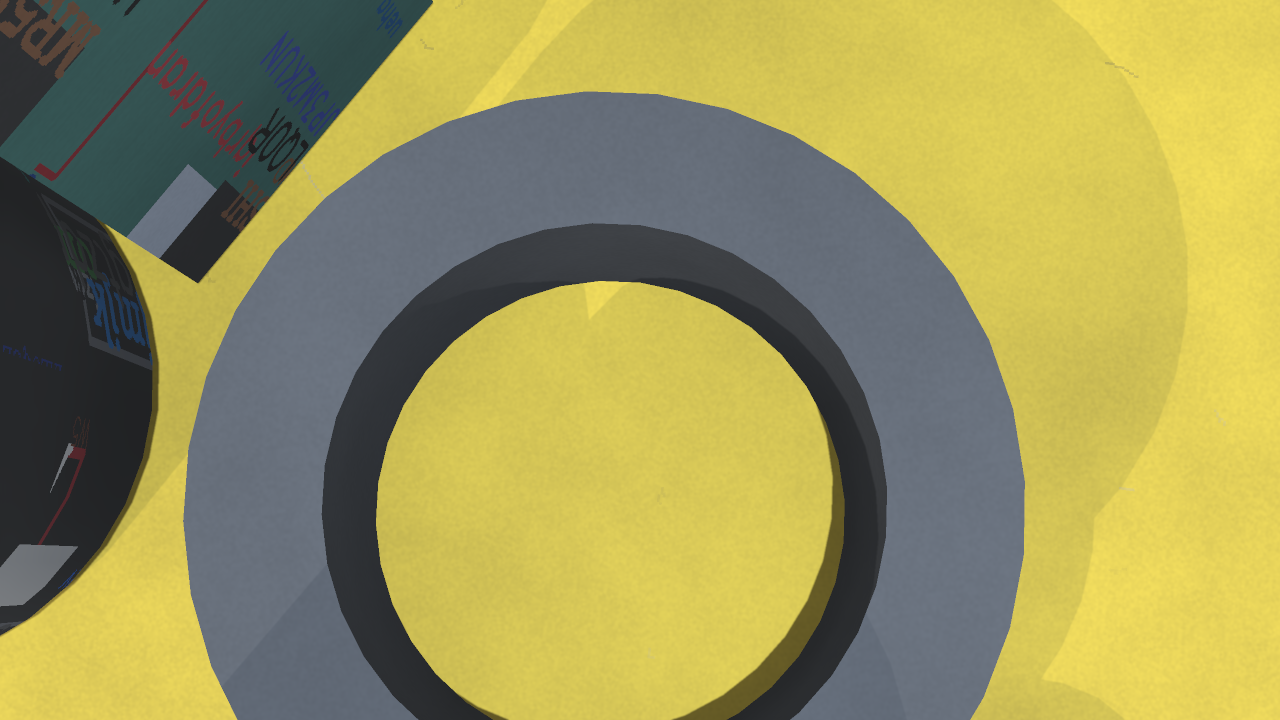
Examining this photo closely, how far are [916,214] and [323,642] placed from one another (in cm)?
12.1

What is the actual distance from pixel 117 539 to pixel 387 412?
0.05 metres

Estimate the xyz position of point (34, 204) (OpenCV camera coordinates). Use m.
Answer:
(-0.084, -0.022, 0.238)

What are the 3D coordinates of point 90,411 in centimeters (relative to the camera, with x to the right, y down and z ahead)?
(-7.8, 0.7, 24.5)

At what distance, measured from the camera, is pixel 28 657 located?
276 mm

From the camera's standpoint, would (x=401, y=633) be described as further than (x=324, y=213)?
Yes

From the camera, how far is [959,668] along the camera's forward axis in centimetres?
22.8

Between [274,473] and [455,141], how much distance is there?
2.03 inches

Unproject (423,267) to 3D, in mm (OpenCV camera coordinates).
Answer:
(-30, -13, 235)

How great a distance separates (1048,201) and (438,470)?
0.11 meters

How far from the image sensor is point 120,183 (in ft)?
0.75

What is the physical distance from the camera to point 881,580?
0.23 metres

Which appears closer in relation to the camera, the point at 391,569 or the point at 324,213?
the point at 324,213

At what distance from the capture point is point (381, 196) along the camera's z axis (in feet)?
0.77

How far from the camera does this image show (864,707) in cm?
22.8

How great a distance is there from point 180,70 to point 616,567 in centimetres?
10.6

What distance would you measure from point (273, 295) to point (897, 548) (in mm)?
91

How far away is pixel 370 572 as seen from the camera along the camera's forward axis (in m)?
0.26

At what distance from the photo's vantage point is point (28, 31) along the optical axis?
18.2cm

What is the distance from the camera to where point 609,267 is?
0.885 feet

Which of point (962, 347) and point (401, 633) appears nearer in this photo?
point (962, 347)
